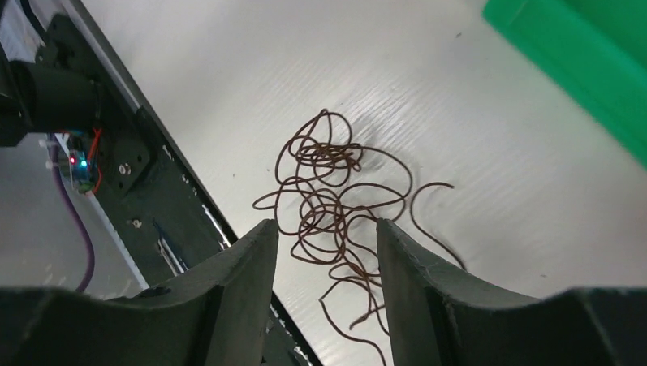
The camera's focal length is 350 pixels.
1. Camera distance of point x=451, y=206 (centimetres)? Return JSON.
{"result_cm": 21.9}
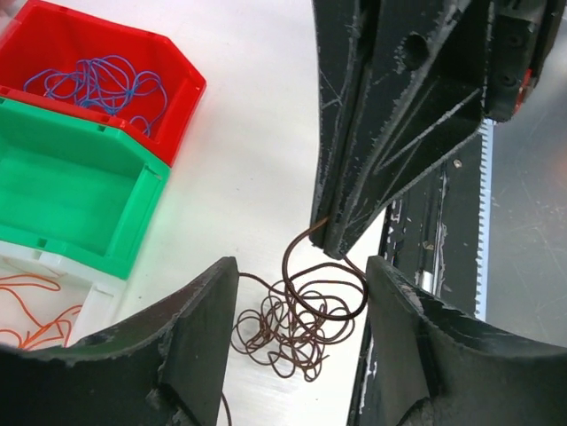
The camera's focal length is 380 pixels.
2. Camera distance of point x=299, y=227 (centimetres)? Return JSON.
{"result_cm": 42.7}
